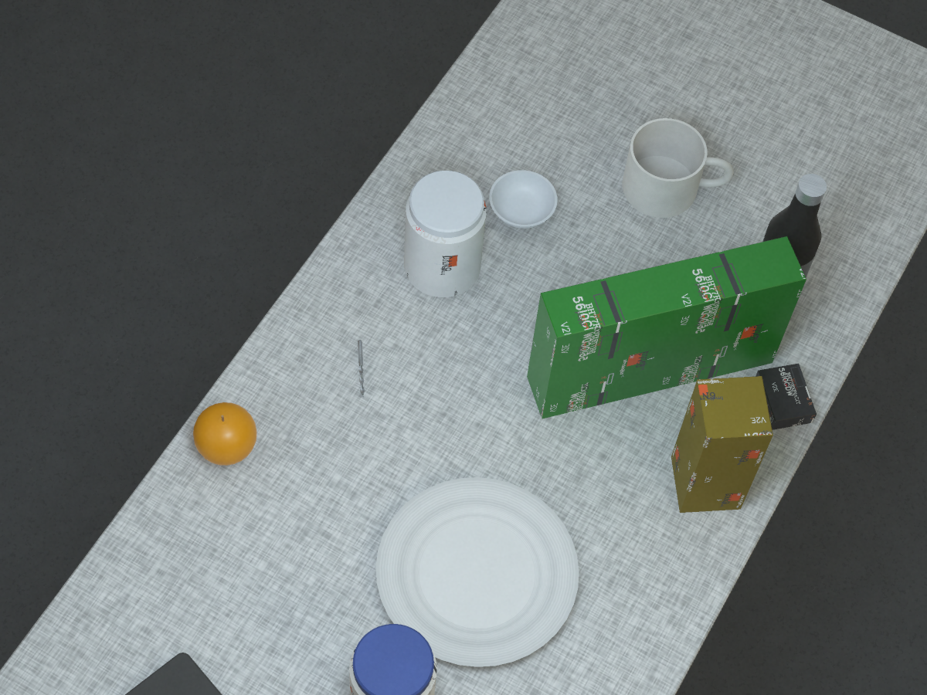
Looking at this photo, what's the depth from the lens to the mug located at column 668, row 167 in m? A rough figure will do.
2.2 meters.
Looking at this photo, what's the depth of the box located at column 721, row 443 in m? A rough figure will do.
1.8 meters.
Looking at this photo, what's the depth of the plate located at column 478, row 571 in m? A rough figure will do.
1.9 meters.
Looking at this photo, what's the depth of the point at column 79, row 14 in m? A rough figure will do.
3.1 meters.
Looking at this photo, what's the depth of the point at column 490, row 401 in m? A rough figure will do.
2.0 meters.
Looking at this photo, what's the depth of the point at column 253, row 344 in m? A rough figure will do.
2.1 meters.
